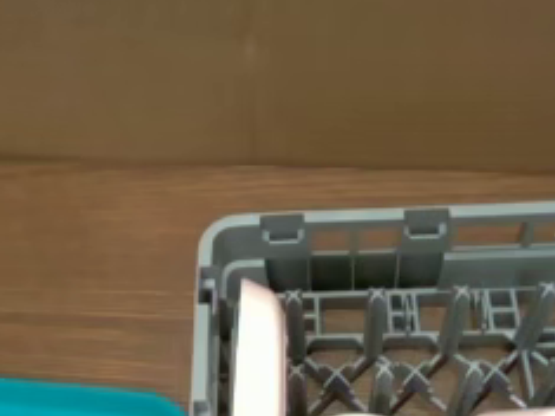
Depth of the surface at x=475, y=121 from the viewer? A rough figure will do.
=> roughly 25 inches
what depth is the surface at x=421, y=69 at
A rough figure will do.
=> roughly 23 inches
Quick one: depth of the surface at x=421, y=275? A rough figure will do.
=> roughly 22 inches
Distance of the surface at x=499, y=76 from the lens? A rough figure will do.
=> roughly 23 inches
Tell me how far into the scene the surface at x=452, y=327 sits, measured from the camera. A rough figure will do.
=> roughly 21 inches
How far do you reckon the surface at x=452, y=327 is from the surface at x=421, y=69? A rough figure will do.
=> roughly 8 inches
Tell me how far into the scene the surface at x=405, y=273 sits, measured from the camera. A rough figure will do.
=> roughly 22 inches
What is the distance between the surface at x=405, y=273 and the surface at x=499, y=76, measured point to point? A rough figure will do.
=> roughly 6 inches
